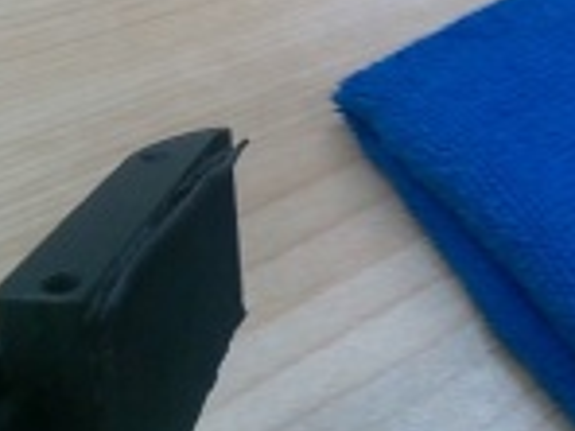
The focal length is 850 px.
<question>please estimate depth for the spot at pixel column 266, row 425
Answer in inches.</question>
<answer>5.6</answer>
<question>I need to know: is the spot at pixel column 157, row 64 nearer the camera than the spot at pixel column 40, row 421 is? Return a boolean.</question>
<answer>false</answer>
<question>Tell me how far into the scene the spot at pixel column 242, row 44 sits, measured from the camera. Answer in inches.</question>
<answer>7.2</answer>
